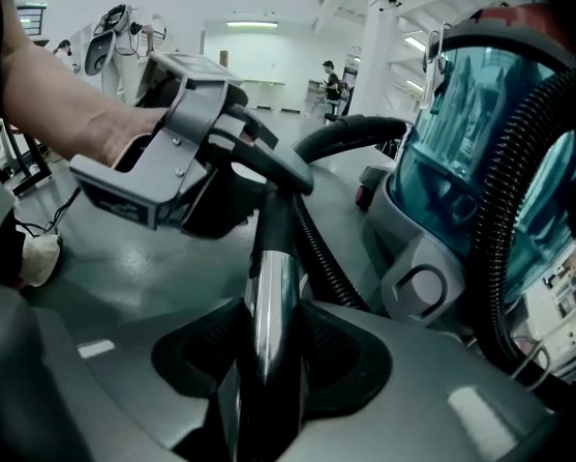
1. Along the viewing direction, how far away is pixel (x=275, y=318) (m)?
0.090 m.
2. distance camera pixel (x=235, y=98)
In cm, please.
9.8 cm.
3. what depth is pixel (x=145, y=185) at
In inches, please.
2.3 in.
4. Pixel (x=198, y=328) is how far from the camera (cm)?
5.3 cm.
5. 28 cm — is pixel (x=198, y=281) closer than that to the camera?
Yes.
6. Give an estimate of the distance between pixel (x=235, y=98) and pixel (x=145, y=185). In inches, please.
3.9 in.
